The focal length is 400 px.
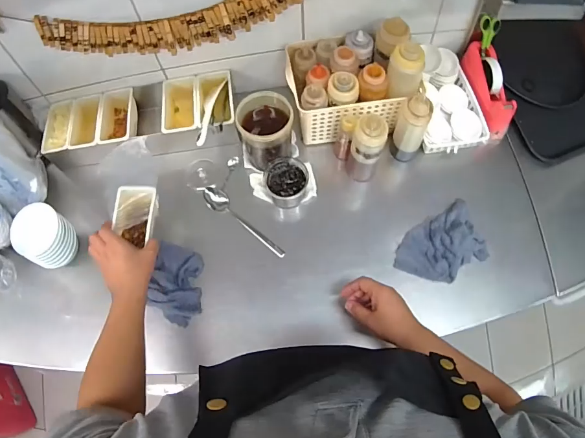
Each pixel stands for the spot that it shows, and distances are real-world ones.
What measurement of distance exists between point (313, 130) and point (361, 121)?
0.443ft

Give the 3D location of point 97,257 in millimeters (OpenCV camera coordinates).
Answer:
(-313, 71, 593)

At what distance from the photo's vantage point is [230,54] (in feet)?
2.56

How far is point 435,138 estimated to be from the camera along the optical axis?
0.79m

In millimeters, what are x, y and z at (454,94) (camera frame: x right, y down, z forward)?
(372, -261, 812)

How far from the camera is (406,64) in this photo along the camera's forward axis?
643mm

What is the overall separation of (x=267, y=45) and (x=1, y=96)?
1.902ft

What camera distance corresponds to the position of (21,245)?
62.5 cm

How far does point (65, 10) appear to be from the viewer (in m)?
0.55

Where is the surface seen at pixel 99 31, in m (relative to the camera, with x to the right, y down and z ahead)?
(-0.347, -0.337, 0.605)

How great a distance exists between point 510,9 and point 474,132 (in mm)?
415

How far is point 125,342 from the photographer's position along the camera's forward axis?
490 millimetres

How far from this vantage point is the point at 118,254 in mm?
577

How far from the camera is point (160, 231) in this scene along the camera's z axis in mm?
815

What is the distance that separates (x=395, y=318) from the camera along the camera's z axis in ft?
1.84

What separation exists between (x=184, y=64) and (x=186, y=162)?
0.697 feet

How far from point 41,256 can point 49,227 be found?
2.24 inches
